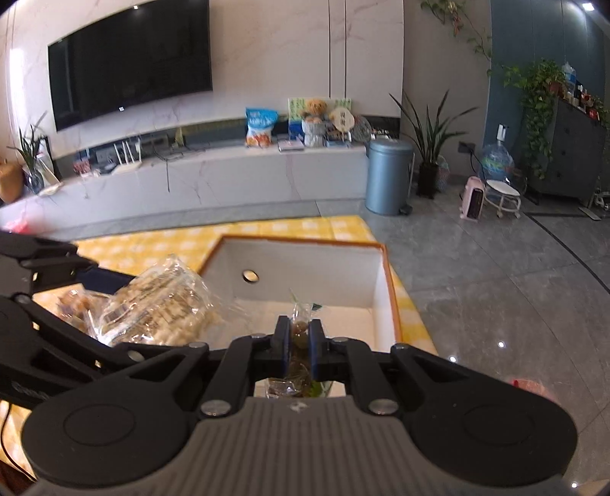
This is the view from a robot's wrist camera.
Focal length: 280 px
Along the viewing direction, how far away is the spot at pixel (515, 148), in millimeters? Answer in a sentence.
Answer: The z-distance from the camera to the spot at pixel (515, 148) is 1699 mm.
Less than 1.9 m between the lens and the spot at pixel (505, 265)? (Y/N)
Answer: Y
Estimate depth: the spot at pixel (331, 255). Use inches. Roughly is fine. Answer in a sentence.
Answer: The spot at pixel (331, 255) has a depth from the camera of 14 in.
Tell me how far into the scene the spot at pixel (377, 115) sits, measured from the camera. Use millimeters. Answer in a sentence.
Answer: The spot at pixel (377, 115) has a depth from the camera of 1611 mm.
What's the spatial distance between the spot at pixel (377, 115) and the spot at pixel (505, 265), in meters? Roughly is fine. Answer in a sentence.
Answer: The real-world distance between the spot at pixel (377, 115) and the spot at pixel (505, 265) is approximately 1.17 m.
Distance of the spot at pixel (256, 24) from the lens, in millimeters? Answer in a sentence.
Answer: The range from the camera to the spot at pixel (256, 24) is 1218 mm.
